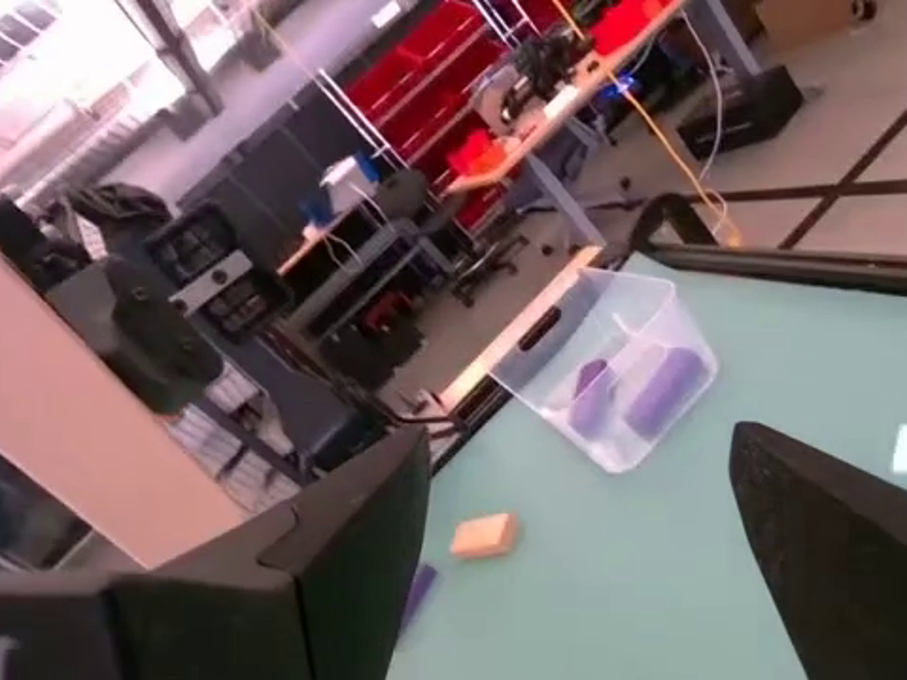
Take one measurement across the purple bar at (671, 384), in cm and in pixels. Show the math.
Actual size ~ 7.3 cm
Edges: (633, 430), (696, 354)
Size in pixels = sqrt((696 - 633)**2 + (430 - 354)**2) = 99 px
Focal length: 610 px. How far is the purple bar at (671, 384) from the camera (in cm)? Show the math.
Depth = focal length * actual size / size in pixels = 610 * 7.3 / 99 = 45.0 cm
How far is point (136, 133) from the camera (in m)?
3.774
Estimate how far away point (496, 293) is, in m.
3.561
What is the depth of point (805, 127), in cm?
258.3
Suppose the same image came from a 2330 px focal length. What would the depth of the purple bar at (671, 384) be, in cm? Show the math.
Depth = focal length * actual size / size in pixels = 2330 * 7.3 / 99 = 171.8 cm
